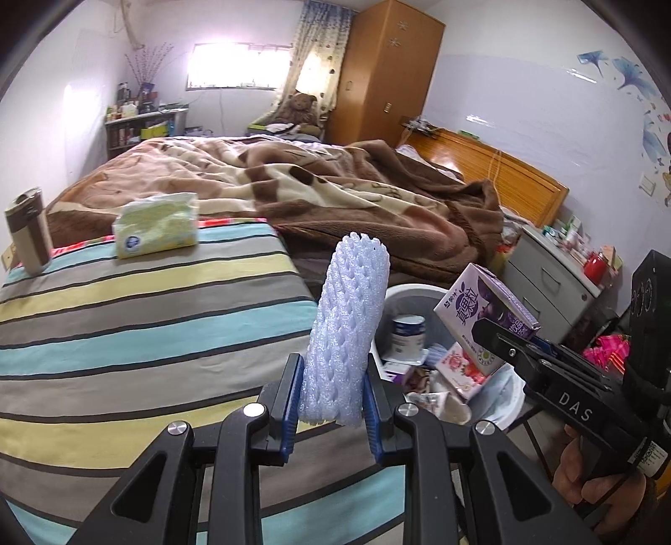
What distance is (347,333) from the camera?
0.111 m

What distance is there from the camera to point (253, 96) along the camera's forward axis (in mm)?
1870

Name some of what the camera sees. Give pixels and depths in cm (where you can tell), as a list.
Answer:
- tissue pack (156, 230): 30.1 cm
- bed (293, 185): 66.1 cm
- brown-and-cream cup (27, 230)
- bin (413, 291): 36.4 cm
- white foam net (348, 327)
- striped table (126, 327): 21.2 cm

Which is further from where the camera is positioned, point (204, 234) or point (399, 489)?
point (204, 234)

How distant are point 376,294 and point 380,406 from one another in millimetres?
60

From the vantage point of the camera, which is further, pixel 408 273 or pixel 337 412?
pixel 408 273

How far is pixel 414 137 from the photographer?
1645 mm

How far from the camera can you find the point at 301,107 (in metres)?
1.972

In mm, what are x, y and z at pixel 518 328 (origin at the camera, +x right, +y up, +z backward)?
(126, -24, -141)

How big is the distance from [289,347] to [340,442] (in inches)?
4.16

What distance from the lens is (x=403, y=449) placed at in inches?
2.57

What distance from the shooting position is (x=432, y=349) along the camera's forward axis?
0.386m

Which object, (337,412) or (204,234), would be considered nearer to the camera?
(337,412)

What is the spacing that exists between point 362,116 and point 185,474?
2155 mm

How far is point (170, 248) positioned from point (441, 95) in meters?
2.225

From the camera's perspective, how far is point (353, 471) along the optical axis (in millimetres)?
168

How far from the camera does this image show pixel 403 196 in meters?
0.884

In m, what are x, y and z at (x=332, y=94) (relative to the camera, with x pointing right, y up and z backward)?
(-0.005, 1.945, -1.962)
